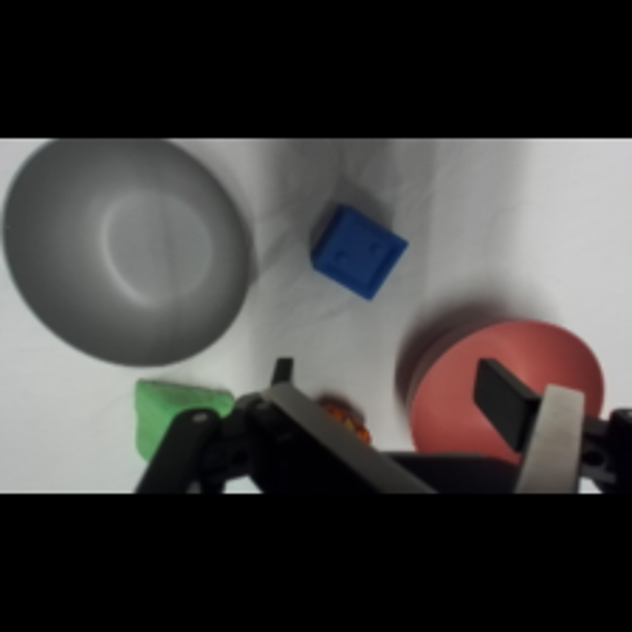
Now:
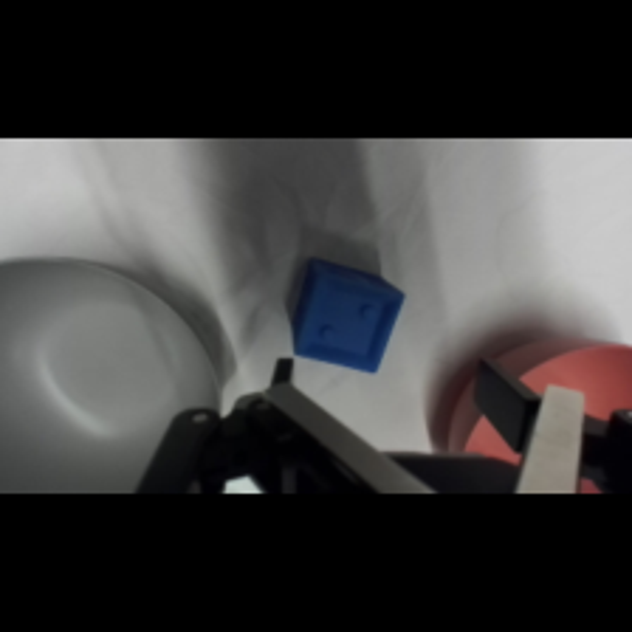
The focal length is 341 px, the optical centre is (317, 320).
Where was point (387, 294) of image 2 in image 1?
[395, 240]
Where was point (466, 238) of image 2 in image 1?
[464, 222]
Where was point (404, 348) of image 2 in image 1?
[393, 299]
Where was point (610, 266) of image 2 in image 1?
[566, 275]
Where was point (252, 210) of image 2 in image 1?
[305, 152]
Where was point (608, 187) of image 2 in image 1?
[579, 211]
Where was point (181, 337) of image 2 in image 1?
[220, 240]
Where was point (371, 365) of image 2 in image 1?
[368, 293]
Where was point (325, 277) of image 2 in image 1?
[352, 213]
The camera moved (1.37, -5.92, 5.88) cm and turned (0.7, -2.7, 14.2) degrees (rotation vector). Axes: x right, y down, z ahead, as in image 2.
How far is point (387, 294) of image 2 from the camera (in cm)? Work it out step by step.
Same point in image 1: (395, 240)
Lens distortion: small
With the camera's turn undone = (395, 240) rotated by (-0.7, 2.7, -14.2) degrees = (390, 225)
Parallax in y = 225 − 294 = -69 px
Pixels from centre = 225 − 320 = -95 px
Depth = (focal length × move down − pixels from centre × move ahead) / parallax = (341 × (-5.92) − (-95) × 5.88) / (-69) = (-2018.72 − (-558.6)) / (-69) = -1460.12 / (-69) = 21.2 cm
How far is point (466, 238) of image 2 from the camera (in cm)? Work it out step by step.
Same point in image 1: (464, 222)
Lens distortion: small
With the camera's turn undone = (464, 222) rotated by (-0.7, 2.7, -14.2) degrees = (454, 189)
Parallax in y = 189 − 238 = -49 px
Pixels from centre = 189 − 320 = -131 px
Depth = (focal length × move down − pixels from centre × move ahead) / parallax = (341 × (-5.92) − (-131) × 5.88) / (-49) = (-2018.72 − (-770.28)) / (-49) = -1248.44 / (-49) = 25.5 cm
